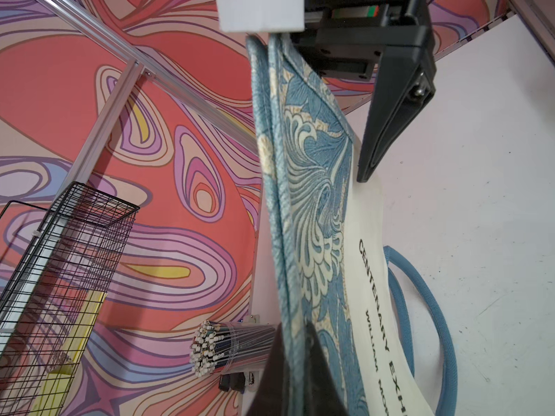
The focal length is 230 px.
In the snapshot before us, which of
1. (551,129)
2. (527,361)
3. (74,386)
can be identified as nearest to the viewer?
(527,361)

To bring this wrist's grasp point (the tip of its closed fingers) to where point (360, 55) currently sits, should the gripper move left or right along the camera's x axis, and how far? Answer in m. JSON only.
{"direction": "right", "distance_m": 0.050}

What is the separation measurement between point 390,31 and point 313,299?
0.147m

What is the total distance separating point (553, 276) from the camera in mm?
276

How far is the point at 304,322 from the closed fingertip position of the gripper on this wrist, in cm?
1.9

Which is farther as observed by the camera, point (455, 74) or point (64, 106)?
point (64, 106)

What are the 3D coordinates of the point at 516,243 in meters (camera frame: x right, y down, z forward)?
(0.344, 0.048, 0.310)

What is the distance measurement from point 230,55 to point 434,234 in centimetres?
60.9

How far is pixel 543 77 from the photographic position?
1.143 ft

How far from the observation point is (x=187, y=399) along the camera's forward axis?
1.738 ft

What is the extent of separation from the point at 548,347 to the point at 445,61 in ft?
1.686

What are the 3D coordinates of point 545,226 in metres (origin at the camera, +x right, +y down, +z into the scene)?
(0.370, 0.024, 0.294)

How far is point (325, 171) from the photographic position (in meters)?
0.121

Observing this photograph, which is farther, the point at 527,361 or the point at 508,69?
the point at 508,69

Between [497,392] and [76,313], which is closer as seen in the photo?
[497,392]

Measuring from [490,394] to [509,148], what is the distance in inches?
13.37

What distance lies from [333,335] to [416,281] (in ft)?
1.079

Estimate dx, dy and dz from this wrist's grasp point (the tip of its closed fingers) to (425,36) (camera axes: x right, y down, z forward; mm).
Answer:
(75, -138, 26)

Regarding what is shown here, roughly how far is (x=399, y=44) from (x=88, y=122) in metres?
0.641

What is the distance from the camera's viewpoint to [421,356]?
0.348 metres

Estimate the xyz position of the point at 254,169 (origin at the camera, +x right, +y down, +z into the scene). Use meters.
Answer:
(-0.081, -0.134, 0.857)

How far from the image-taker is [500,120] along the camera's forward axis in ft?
1.219

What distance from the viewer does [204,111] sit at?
746 mm

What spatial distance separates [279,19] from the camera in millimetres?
75

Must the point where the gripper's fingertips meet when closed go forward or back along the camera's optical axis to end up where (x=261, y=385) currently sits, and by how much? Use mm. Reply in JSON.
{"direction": "back", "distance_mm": 31}

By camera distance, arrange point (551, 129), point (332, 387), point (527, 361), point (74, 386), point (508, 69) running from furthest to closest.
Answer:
point (74, 386) → point (508, 69) → point (551, 129) → point (527, 361) → point (332, 387)

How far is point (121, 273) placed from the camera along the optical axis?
51.5 cm
